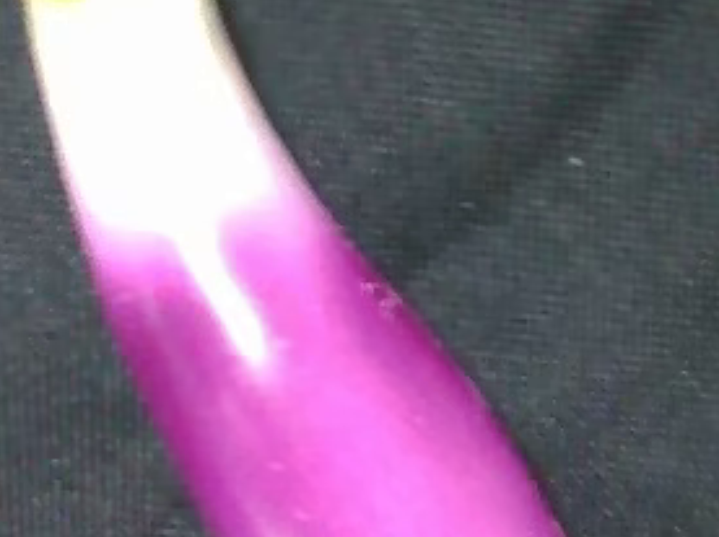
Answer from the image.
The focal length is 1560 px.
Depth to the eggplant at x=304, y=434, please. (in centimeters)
approximately 24.0 cm

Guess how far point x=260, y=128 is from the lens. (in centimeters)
approximately 25.5 cm

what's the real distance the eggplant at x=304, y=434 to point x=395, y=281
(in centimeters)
approximately 4.9 cm

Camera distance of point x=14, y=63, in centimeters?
approximately 27.6 cm

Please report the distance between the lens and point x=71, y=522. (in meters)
approximately 0.291 m

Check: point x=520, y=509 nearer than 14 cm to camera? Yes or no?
no

